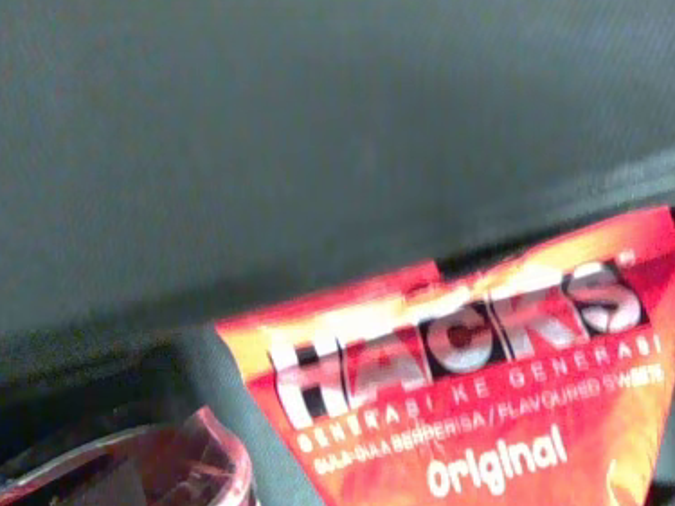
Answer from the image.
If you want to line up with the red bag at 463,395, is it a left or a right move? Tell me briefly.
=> Right.
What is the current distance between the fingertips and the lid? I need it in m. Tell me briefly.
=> Estimated at 0.064 m.
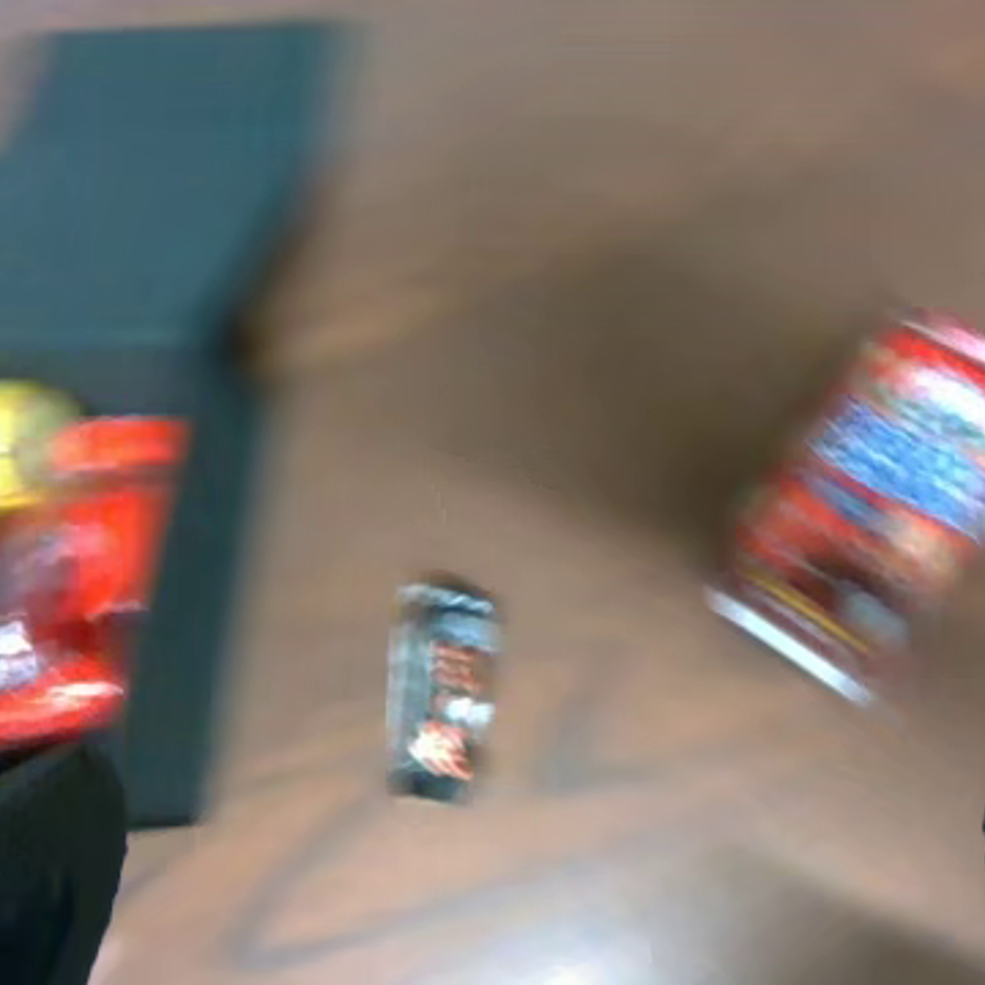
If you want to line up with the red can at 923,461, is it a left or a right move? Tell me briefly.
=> Right.
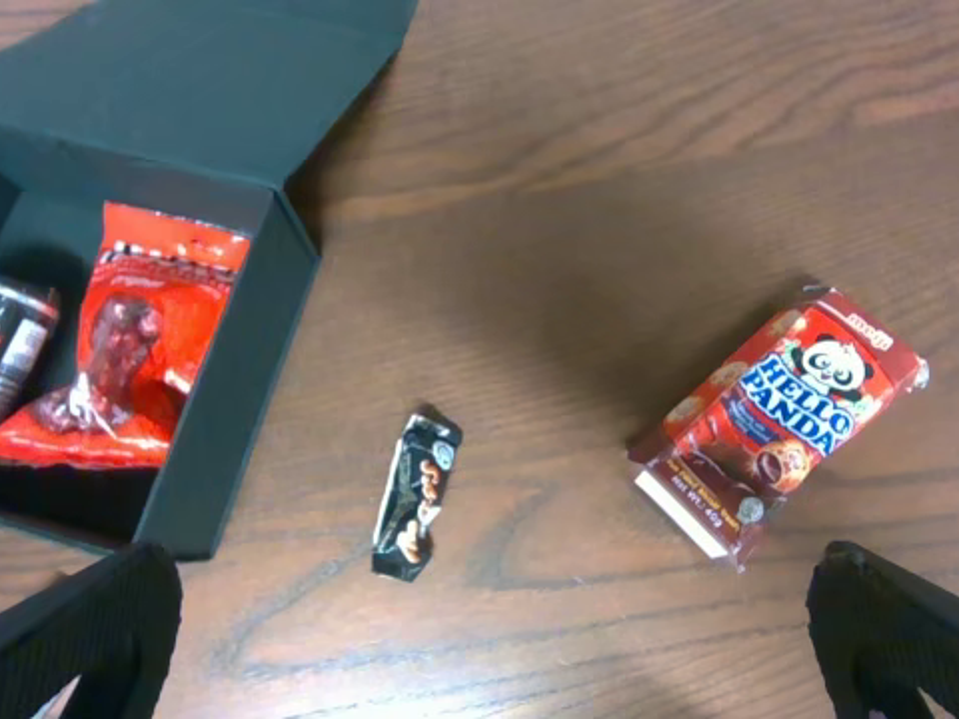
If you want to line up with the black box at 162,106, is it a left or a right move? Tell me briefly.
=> Left.
